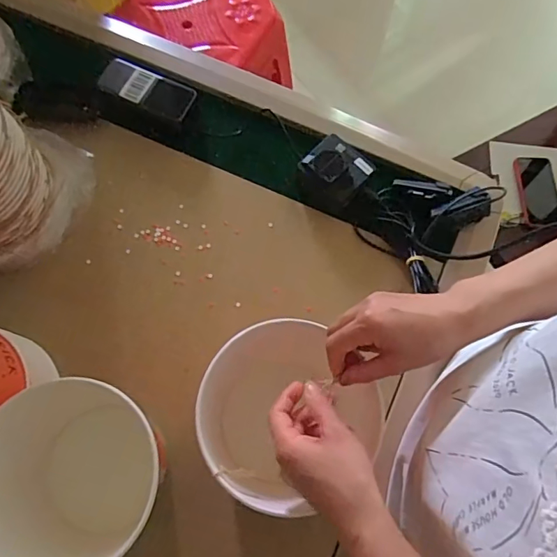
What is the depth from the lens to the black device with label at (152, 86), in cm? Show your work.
Opposite edges: (102, 72), (190, 109)
True size parallel to the image plane ≈ 12.7 cm
Apparent size = √((190 - 102)² + (109 - 72)²) = 95 px
Focal length ≈ 480 px
Depth = focal length · true size / apparent size = 480 · 12.7 / 95 = 64.2 cm
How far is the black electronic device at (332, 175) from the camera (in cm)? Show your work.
Opposite edges: (353, 147), (313, 195)
True size parallel to the image plane ≈ 8.1 cm
Apparent size = √((353 - 313)² + (195 - 147)²) = 62 px
Depth = focal length · true size / apparent size = 480 · 8.1 / 62 = 62.7 cm
